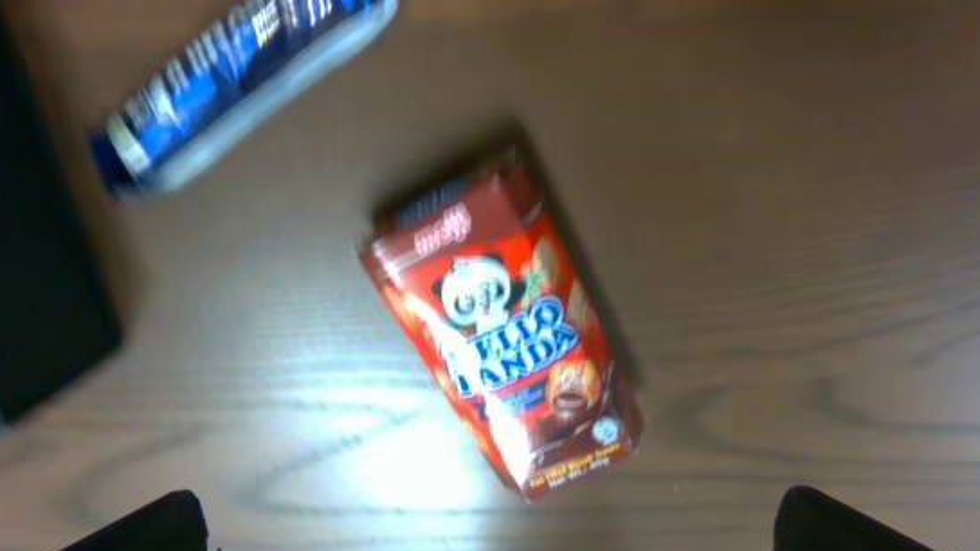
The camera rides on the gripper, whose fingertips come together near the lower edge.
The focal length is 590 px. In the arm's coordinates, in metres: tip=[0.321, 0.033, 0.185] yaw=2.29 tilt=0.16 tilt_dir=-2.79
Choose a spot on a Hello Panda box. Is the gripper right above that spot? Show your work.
Hello Panda box: at (469, 263)
Going straight down, the gripper lands at: (462, 300)
Gap right in the image ≈ 0.002 m
Gap up in the image ≈ 0.016 m
Image right, in the arm's axes = (cos(yaw), sin(yaw)) = (cos(2.29), sin(2.29)) = (-0.659, 0.752)
Image up, in the arm's axes = (-sin(yaw), cos(yaw)) = (-0.752, -0.659)
Move = gap right × image right + gap up × image up = 0.002 × (-0.659, 0.752) + 0.016 × (-0.752, -0.659) = (-0.013, -0.009) m
Target = tip + move = (0.321, 0.033) + (-0.013, -0.009) = (0.308, 0.024) m
Distance to move = √((-0.013)² + (-0.009)²) = 0.016 m
Lined up (within 0.02 m)? 0.016 < 0.02, so yes
